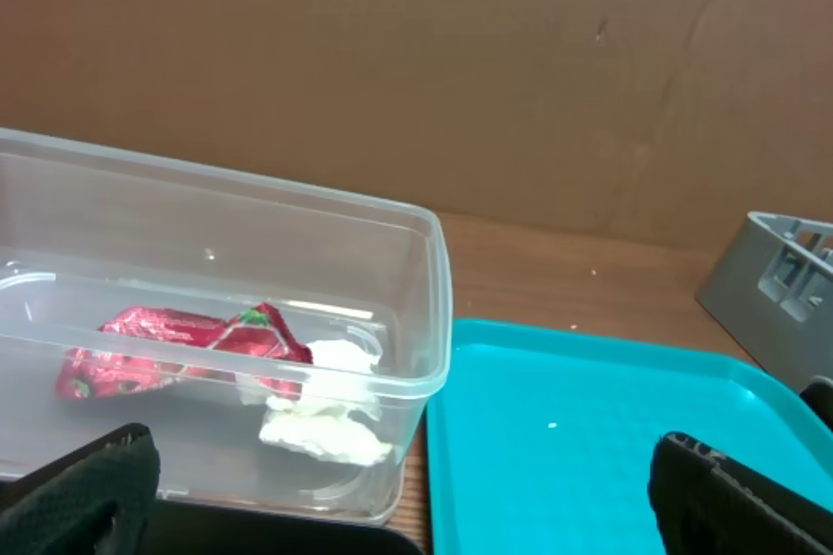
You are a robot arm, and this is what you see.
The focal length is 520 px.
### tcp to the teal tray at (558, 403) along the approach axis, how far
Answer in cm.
21.8 cm along the approach axis.

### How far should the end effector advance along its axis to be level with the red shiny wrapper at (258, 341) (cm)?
15.8 cm or so.

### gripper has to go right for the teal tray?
Yep.

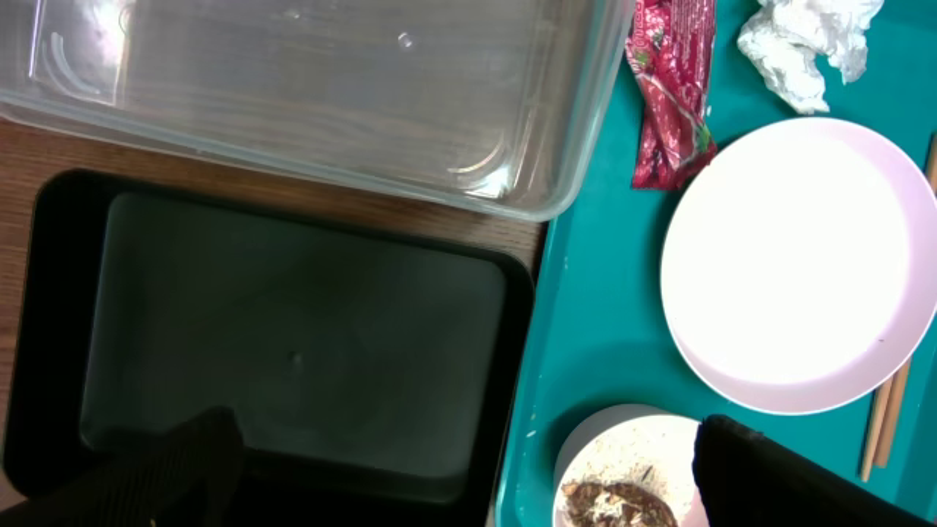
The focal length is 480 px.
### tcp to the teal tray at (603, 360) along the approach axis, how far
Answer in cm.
18.4 cm along the approach axis.

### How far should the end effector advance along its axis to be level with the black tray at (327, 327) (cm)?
18.5 cm or so.

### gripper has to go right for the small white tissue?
Yep.

